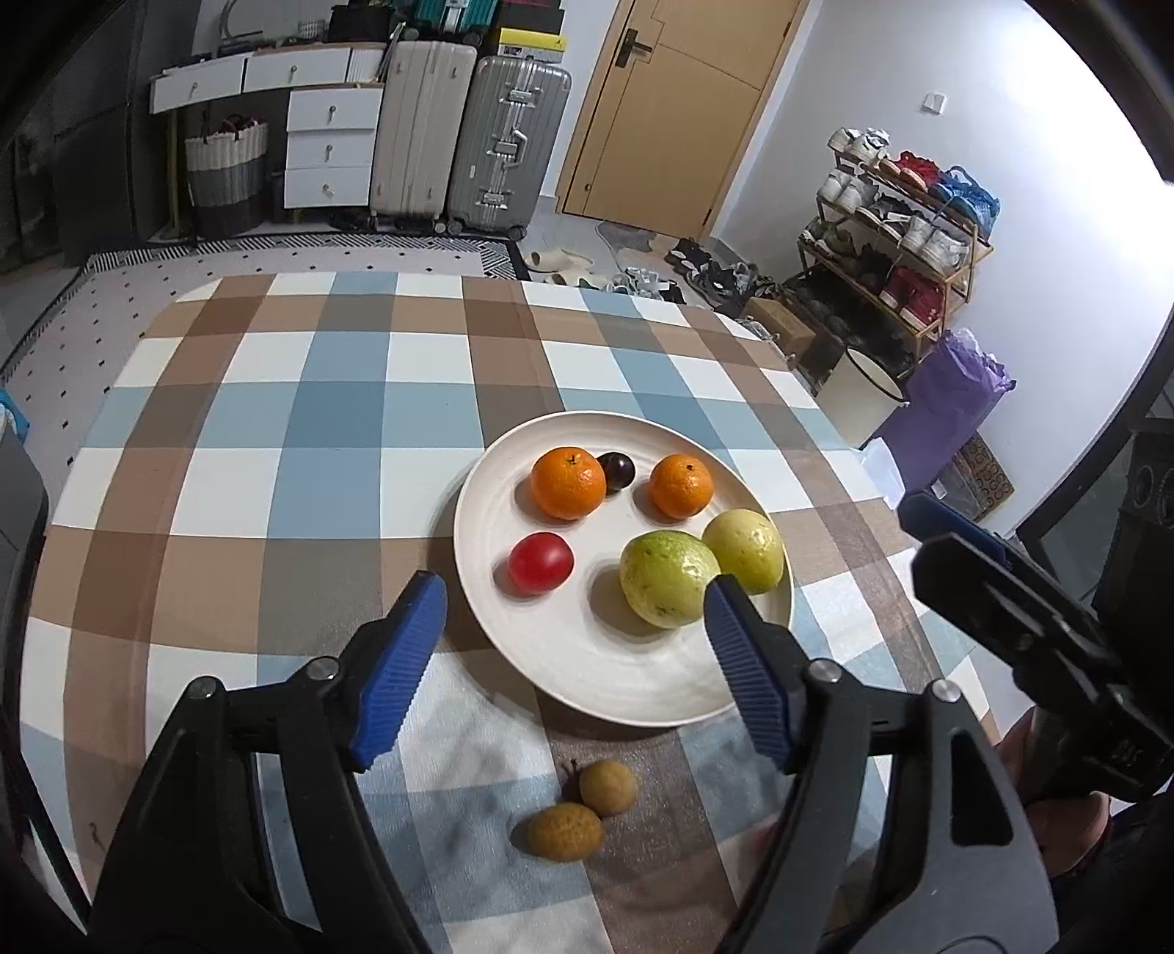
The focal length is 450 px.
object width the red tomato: 0.039 m
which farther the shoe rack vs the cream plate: the shoe rack
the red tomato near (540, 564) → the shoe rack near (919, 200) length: 2.184 m
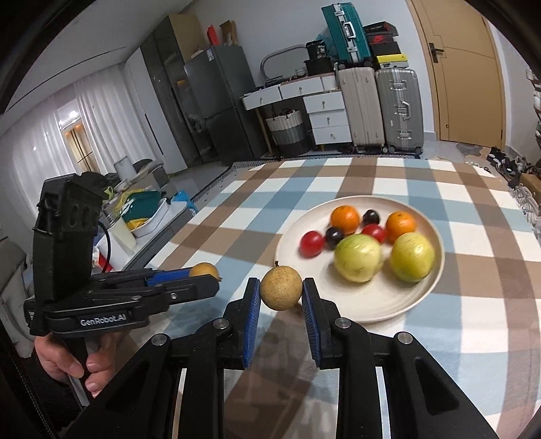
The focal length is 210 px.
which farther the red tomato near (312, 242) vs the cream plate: the red tomato
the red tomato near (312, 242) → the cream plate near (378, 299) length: 0.115 m
